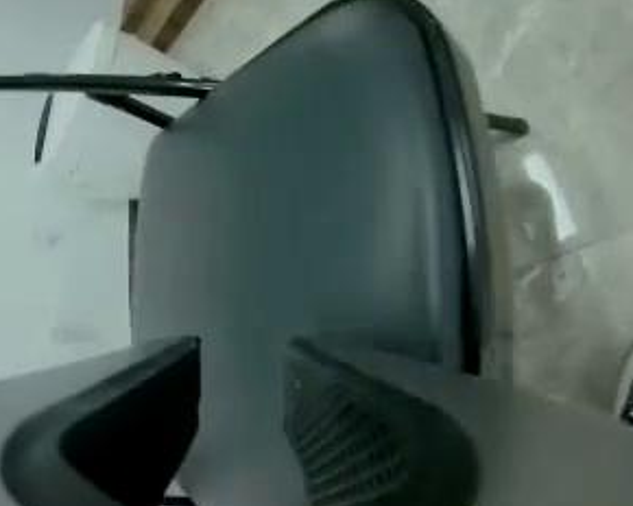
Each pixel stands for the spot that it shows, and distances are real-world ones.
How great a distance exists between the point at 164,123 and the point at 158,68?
1.777 ft

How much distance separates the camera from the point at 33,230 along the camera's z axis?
966mm

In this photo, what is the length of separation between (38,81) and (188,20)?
1.339m

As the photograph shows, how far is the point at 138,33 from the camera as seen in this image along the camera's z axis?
4.605 ft

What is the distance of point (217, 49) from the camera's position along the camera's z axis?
1003mm

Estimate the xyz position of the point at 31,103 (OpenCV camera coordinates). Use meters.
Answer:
(-1.220, -0.610, 0.986)

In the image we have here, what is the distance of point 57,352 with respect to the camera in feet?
3.214

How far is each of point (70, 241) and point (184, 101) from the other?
75.7cm

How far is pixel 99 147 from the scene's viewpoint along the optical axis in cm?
75.4

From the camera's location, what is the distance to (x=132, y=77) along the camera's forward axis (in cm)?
26.1

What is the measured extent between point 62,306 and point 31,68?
111.3cm

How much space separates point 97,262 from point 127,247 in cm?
15.3

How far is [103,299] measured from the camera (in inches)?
45.16

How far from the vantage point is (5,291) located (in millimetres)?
864

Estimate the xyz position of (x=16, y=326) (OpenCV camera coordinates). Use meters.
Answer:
(-1.019, 0.319, 0.879)

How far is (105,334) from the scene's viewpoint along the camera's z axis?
3.699 feet

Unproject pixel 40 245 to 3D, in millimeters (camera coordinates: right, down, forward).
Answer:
(-1024, 18, 981)

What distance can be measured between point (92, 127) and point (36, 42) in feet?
3.440
